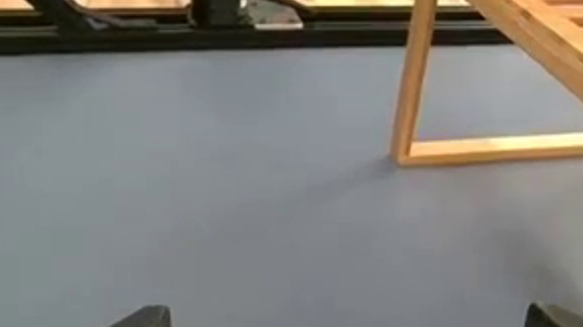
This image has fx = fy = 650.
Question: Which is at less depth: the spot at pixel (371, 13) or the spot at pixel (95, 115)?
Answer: That's the spot at pixel (95, 115).

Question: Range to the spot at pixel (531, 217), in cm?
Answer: Estimated at 46.7 cm.

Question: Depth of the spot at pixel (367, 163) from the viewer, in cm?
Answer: Depth: 51.9 cm.

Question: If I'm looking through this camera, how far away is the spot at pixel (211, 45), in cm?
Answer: 68.8 cm from the camera.

